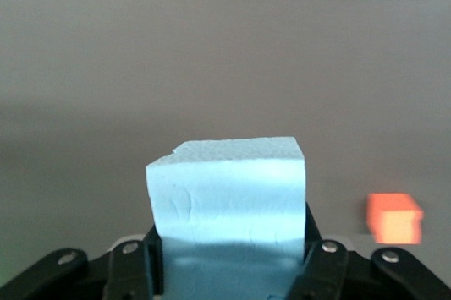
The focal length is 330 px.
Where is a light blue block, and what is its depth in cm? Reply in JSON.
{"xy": [228, 198], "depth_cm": 13.9}
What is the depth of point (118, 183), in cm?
60.6
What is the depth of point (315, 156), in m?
0.58
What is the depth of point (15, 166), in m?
0.61
